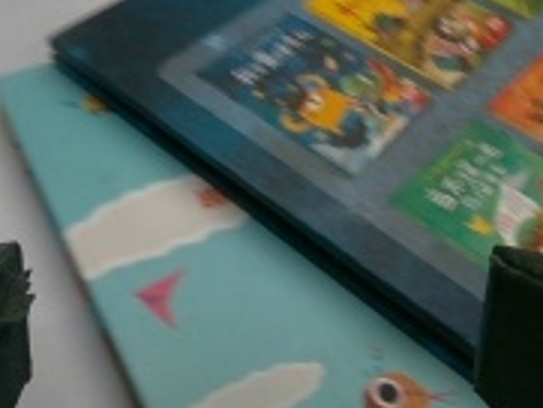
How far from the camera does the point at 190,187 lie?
0.546 ft

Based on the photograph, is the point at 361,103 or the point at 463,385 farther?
the point at 361,103

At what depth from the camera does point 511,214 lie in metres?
0.161

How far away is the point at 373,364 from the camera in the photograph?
141 mm

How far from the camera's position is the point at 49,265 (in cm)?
15.7

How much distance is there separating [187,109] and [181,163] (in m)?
0.015

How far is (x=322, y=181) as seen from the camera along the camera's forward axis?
16.2 centimetres

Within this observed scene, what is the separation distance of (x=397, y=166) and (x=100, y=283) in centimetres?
7.8

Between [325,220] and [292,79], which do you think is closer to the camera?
[325,220]

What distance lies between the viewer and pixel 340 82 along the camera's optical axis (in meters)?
0.185

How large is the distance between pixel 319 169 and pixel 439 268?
37mm

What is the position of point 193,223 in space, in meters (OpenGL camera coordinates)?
(-0.019, -0.005, -0.159)

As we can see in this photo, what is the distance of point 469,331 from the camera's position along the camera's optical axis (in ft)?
0.464

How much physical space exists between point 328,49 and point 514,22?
0.195 feet

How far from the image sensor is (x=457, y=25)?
0.205 meters

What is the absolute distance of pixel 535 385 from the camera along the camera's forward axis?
89mm

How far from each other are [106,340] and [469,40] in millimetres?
135

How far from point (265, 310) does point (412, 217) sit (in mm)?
42

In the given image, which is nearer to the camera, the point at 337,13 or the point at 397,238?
the point at 397,238

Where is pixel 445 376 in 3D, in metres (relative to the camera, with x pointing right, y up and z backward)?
(0.036, -0.037, -0.141)

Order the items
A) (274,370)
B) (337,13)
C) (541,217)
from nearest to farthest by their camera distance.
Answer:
(274,370) → (541,217) → (337,13)

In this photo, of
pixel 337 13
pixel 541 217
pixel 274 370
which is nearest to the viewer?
pixel 274 370

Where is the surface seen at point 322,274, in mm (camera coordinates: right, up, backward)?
(11, -17, -154)
